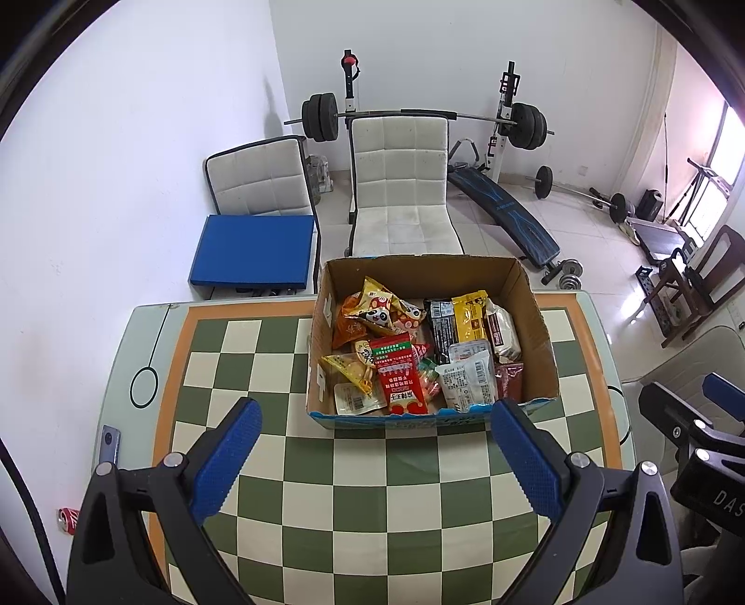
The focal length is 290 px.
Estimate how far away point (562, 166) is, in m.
1.774
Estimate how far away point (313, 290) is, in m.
0.918
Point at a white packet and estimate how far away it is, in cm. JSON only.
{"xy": [466, 381], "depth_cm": 37.0}
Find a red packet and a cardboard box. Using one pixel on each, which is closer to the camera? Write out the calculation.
Red packet: at (391, 352), depth ~ 38.0 cm
Cardboard box: at (438, 276), depth ~ 46.3 cm
Depths: 38.0 < 46.3
Closer to the camera: red packet
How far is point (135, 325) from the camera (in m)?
0.528
